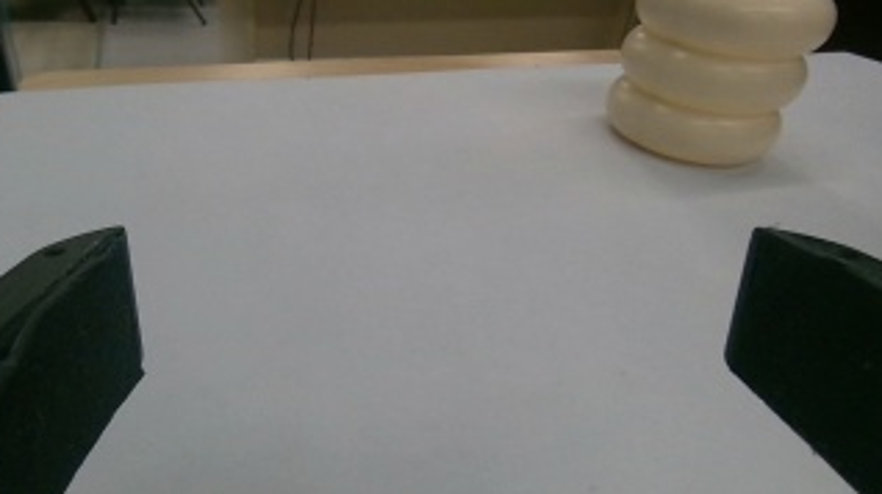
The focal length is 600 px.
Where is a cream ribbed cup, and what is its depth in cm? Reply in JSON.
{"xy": [730, 31], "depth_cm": 32.0}
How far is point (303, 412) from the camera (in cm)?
18.6
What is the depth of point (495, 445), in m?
0.18
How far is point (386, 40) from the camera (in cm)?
168.0
